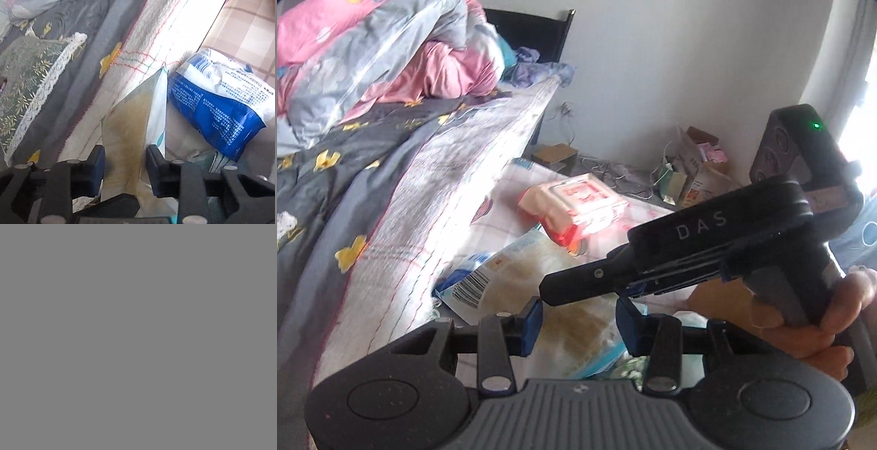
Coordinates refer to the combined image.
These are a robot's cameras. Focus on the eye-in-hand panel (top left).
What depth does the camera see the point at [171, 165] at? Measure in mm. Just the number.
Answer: 100
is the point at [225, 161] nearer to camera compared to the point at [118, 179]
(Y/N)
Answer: N
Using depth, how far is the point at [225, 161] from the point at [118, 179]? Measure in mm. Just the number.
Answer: 156
